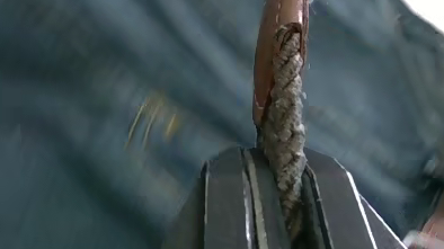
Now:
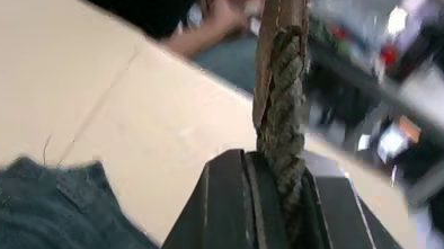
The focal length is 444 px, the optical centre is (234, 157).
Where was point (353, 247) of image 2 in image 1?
on the gripper
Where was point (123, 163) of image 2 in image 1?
out of view
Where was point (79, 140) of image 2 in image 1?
out of view
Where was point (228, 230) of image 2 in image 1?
on the gripper
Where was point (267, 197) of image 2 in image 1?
on the gripper
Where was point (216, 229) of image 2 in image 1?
on the gripper
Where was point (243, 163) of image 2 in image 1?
on the gripper
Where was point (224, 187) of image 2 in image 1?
on the gripper
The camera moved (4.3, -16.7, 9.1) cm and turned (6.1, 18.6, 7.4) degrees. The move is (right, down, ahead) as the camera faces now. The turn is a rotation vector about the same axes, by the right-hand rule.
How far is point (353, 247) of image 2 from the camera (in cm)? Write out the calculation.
Match in image 1: it moves with the camera, so can't triangulate
Depth by eye ≈ 6.2 cm
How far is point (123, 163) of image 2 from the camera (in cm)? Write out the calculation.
Match in image 1: out of view, so can't triangulate
Depth by eye ≈ 38.7 cm
